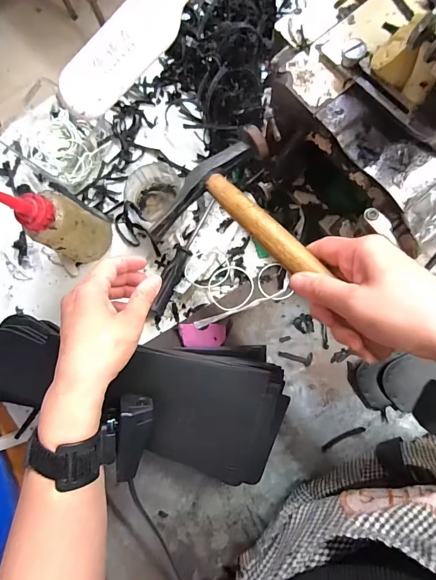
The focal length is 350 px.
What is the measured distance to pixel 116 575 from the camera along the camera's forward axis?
387 mm

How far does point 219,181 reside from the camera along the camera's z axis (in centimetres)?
32.7

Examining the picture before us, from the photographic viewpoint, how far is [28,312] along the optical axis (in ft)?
1.440

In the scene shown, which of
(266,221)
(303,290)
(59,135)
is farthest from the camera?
(59,135)

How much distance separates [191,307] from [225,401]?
129mm

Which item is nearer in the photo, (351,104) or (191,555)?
(351,104)

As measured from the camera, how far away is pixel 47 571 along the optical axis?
0.856ft

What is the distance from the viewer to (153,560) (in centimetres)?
38.5

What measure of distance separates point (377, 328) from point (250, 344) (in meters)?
0.212

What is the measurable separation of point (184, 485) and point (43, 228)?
315 mm

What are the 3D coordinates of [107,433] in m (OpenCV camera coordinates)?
(-0.092, 0.120, 0.296)

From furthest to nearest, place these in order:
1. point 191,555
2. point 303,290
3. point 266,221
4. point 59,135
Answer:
point 59,135
point 191,555
point 266,221
point 303,290

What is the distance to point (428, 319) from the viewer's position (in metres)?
0.206

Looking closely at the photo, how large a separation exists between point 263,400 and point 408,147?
25.8 centimetres

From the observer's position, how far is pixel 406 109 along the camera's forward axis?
29.4cm

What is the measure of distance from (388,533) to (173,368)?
204 mm

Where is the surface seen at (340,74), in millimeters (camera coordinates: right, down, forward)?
(108, -191, 313)

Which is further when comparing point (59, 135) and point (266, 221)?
point (59, 135)

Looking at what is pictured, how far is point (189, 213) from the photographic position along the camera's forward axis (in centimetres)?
44.7

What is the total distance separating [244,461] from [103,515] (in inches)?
5.16

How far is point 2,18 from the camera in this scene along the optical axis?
54.43 inches

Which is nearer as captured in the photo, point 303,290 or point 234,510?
point 303,290

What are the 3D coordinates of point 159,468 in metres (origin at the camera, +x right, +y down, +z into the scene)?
(-0.067, 0.204, 0.404)
